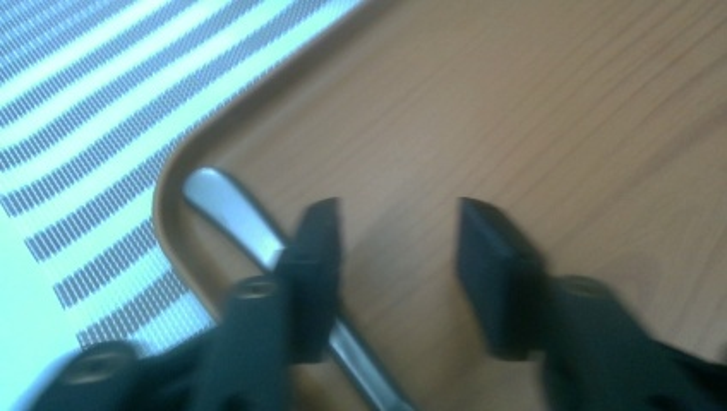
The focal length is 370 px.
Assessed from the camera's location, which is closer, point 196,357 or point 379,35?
point 196,357

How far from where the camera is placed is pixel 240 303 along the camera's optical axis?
65 millimetres

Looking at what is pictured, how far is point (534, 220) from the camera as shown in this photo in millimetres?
132

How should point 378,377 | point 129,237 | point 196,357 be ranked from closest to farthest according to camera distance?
1. point 196,357
2. point 378,377
3. point 129,237

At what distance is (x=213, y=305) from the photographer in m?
0.118

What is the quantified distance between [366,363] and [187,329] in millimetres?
63

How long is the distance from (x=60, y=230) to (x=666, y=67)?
247 millimetres

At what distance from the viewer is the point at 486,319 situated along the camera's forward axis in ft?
0.280

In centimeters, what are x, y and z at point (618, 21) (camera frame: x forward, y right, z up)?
(15.7, 10.9, 7.9)

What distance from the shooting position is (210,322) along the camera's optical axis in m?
0.128

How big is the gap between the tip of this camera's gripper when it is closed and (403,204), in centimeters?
2.4

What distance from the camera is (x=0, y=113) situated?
0.524ft

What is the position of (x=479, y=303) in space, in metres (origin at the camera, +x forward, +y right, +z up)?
(0.089, 0.028, -0.023)

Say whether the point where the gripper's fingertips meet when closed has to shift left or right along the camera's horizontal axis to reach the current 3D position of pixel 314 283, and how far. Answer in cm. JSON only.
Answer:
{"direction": "left", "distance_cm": 1.9}

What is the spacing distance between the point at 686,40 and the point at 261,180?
0.182m

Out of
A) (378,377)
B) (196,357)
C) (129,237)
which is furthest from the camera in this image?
(129,237)

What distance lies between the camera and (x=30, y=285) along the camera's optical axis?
5.31 inches

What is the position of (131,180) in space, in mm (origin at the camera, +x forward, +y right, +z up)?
(147, -93, 10)

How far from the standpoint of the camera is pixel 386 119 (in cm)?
14.7

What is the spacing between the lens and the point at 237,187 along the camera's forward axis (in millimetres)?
139

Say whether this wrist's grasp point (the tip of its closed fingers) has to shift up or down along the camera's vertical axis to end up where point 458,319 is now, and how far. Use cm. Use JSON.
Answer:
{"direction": "down", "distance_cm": 3.0}

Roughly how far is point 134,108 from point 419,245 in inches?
5.23

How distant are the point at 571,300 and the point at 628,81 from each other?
12.6cm

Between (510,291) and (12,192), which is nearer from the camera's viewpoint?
(510,291)

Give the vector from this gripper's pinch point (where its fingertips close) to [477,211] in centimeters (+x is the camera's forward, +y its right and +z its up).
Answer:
(-2.0, 1.9, 0.6)

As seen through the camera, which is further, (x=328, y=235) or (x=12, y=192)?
(x=12, y=192)

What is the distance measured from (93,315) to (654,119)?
22.0 centimetres
